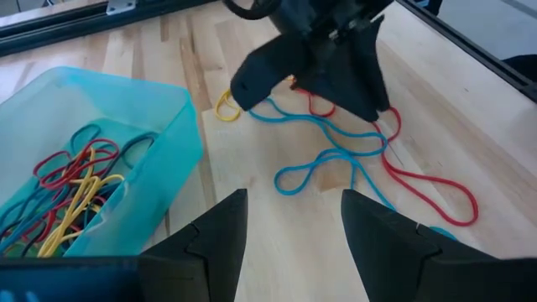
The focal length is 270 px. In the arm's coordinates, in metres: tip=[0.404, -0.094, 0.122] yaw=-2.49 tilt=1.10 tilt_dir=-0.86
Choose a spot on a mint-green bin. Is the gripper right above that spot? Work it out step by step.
Mint-green bin: pixel (73, 97)
Spot straight below the gripper: (304, 285)
Error right in the image ≈ -0.243 m
Error up in the image ≈ 0.193 m
Image right, in the arm's axes = (cos(yaw), sin(yaw)) = (cos(-2.49), sin(-2.49)) = (-0.795, -0.606)
Image up, in the arm's axes = (-sin(yaw), cos(yaw)) = (0.606, -0.795)
Move = error right × image right + error up × image up = -0.243 × (-0.795, -0.606) + 0.193 × (0.606, -0.795) = (0.310, -0.006) m
Goal = tip + move = (0.404, -0.094) + (0.310, -0.006) = (0.714, -0.100) m
Length of the move = √(0.310² + (-0.006)²) = 0.310 m
Lined up (within 0.02 m)? 0.310 ≥ 0.02, so no
